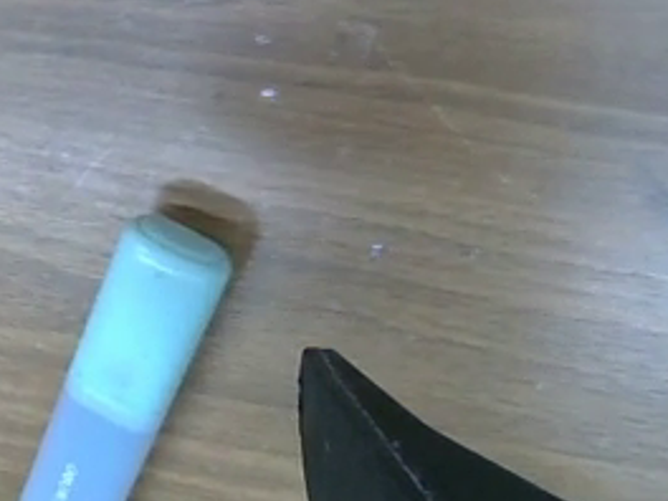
sensor-to-pale green highlighter located at column 112, row 418 distance (millimetres):
212
viewer distance to the spot at column 568, row 380 (millimetres):
210
est. distance the spot at column 94, row 175 to the pale green highlighter located at column 112, row 418 (millimetres):
53
viewer distance to the spot at column 137, row 320 (millimetres):
200
depth at the spot at column 94, row 175 (millimetres):
210
camera range to the spot at column 385, row 49 (millimetres):
191
depth difference (the spot at column 621, row 487 farther than the spot at column 557, row 69) (millimetres):
29
